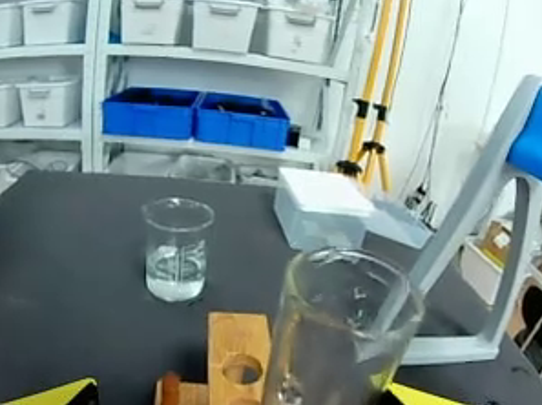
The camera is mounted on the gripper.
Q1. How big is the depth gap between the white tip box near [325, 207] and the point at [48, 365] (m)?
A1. 0.23 metres

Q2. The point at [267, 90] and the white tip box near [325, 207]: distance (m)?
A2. 1.87 metres

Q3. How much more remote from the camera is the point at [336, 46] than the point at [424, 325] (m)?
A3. 1.61 metres

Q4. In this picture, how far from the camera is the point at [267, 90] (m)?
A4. 2.22 metres

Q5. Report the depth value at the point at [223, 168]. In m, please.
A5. 2.15 metres

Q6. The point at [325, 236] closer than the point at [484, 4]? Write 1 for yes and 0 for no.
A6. 1

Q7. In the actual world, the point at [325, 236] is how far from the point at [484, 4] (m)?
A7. 2.60 metres

